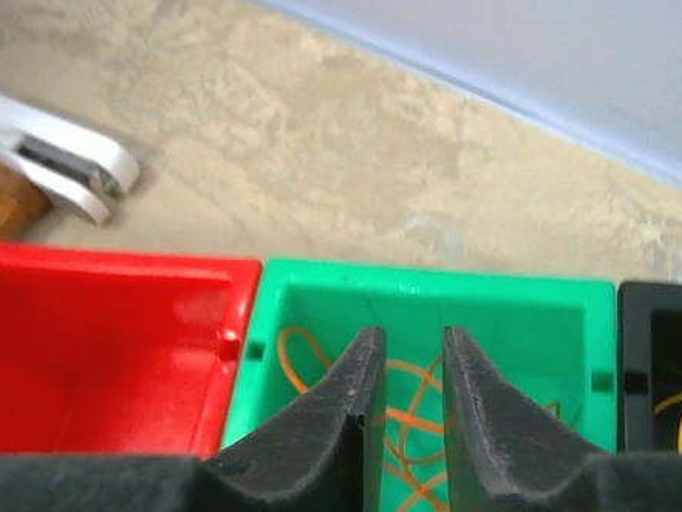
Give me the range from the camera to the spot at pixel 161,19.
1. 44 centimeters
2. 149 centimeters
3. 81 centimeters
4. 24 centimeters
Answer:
1
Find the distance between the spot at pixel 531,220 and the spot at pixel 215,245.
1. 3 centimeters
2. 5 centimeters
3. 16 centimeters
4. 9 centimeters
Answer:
3
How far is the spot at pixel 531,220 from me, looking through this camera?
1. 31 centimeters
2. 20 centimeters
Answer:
1
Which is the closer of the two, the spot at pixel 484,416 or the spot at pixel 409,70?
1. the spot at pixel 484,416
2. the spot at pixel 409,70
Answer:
1
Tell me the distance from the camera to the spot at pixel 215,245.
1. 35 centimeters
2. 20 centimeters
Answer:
1
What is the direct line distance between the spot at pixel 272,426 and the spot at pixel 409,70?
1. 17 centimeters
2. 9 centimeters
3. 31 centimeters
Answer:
3
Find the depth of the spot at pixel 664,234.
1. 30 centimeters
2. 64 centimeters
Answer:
1
